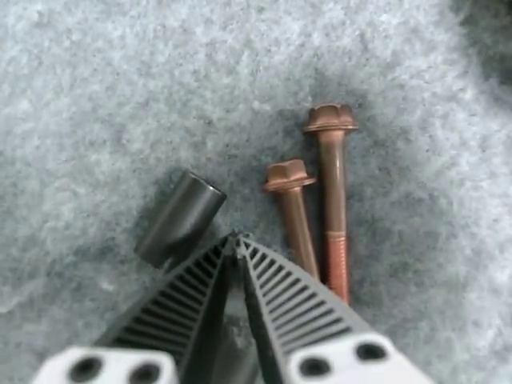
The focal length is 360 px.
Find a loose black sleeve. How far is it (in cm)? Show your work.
Position in the image: (180, 218)
Edges: (153, 265), (207, 182)
Size in the image = √((207 - 153)² + (265 - 182)²) = 99 px
Physical size ≈ 3.3 cm
Depth = focal length × physical size / size in the image = 360 × 3.3 / 99 = 12.0 cm
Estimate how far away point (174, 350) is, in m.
0.079
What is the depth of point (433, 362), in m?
0.135
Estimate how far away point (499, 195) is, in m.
0.138
